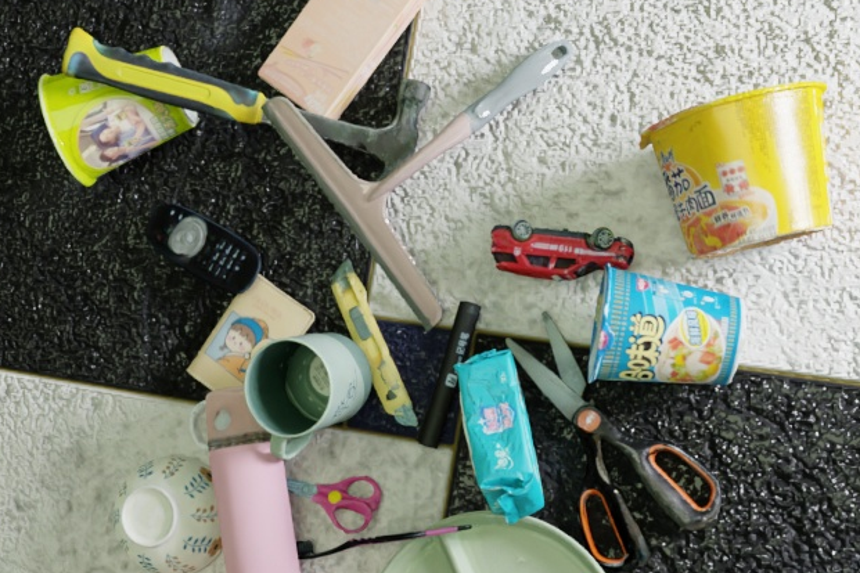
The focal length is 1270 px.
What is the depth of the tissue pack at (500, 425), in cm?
104.0
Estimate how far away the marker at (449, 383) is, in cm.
111.0
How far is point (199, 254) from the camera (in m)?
1.185
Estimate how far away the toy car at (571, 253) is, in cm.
106.8
